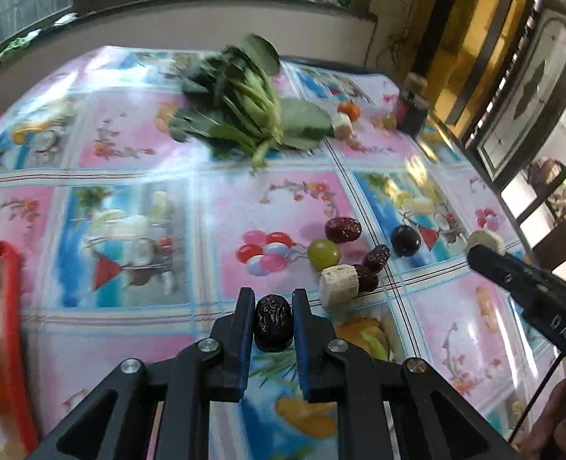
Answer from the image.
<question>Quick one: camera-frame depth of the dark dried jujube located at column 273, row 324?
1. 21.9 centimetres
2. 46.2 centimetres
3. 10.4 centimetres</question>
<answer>3</answer>
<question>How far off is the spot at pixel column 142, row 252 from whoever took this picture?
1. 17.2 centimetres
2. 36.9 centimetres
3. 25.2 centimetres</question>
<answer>1</answer>
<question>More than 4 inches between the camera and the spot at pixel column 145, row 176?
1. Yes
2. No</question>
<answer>1</answer>
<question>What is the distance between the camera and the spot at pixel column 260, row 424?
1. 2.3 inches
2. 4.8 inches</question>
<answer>2</answer>
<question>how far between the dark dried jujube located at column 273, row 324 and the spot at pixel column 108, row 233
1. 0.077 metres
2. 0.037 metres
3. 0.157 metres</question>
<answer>3</answer>
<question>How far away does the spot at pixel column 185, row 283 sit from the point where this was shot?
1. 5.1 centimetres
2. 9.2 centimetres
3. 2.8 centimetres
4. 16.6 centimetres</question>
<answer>4</answer>
